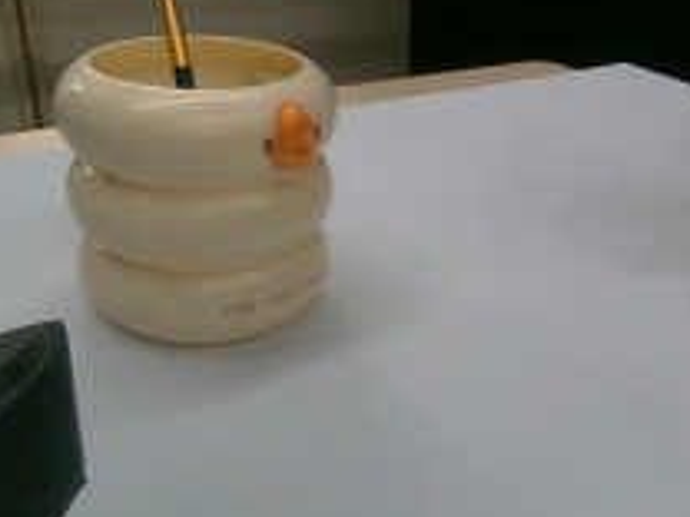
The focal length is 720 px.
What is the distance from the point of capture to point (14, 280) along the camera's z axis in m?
0.315

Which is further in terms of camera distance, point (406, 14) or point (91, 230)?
point (406, 14)

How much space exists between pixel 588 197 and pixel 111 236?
28.7 cm

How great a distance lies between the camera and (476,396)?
26.3 centimetres

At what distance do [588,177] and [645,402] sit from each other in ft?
0.733

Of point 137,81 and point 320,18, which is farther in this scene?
point 320,18

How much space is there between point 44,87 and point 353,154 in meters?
1.219

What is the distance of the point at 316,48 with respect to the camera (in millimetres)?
1856

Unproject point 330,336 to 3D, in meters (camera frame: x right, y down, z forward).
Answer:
(-0.006, 0.032, 0.292)

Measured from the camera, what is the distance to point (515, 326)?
30.4 centimetres

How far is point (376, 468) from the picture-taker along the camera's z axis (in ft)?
0.750

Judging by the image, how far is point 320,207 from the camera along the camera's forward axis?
0.278m

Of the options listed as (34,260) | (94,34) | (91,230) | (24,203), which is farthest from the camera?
(94,34)

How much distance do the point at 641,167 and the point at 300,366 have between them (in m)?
0.312

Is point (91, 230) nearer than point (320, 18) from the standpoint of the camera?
Yes

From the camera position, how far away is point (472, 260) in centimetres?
35.4

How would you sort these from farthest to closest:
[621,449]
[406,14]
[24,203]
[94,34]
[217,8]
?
[406,14] > [217,8] > [94,34] > [24,203] > [621,449]

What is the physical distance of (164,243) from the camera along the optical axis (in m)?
0.252

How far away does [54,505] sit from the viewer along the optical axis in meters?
0.080

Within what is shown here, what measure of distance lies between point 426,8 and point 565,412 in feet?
4.451

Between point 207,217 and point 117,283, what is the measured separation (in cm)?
4.8

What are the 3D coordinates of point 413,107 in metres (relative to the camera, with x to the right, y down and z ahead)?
(0.052, -0.115, 0.558)

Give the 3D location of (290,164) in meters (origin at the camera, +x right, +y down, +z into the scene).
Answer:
(-0.018, -0.032, 0.246)
